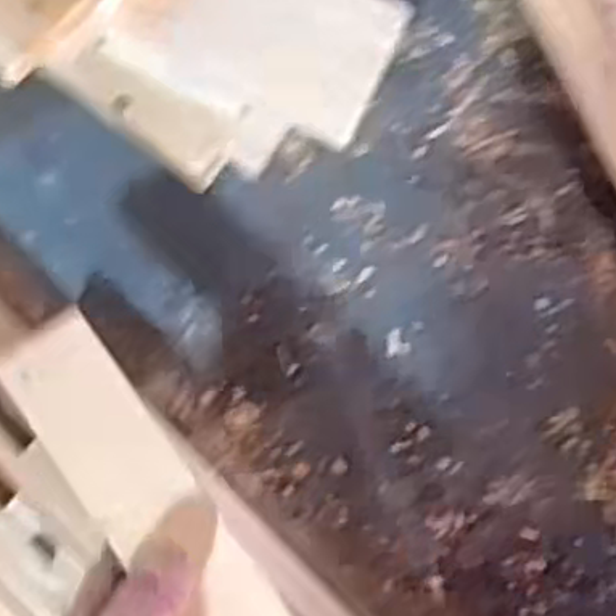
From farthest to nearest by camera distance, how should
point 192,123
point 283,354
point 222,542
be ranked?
point 283,354 > point 192,123 > point 222,542

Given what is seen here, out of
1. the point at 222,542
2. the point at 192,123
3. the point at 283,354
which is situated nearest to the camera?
the point at 222,542

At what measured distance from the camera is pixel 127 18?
49.3cm

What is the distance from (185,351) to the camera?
604 millimetres

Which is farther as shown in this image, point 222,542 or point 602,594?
point 602,594

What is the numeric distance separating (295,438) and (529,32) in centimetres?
25.5

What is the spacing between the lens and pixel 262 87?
0.496 m

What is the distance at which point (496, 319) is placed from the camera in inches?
23.15

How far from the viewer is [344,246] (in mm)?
596

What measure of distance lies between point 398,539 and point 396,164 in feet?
0.672

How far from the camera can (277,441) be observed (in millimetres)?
598

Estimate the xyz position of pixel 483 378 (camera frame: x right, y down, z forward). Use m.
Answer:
(0.096, 0.039, 0.587)

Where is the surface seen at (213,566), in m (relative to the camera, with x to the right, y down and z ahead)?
(-0.039, 0.109, 0.457)

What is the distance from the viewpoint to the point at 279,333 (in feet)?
1.962

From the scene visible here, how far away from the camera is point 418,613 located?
0.581m

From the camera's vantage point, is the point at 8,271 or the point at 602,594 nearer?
the point at 602,594

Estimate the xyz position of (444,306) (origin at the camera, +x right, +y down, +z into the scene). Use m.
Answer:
(0.075, -0.001, 0.589)

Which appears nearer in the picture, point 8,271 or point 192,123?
point 192,123

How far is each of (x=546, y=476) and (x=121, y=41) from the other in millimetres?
312

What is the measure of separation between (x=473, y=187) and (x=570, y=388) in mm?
122

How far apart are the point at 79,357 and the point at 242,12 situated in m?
0.172

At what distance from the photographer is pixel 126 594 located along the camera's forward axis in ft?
1.438

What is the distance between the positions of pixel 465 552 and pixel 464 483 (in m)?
0.037
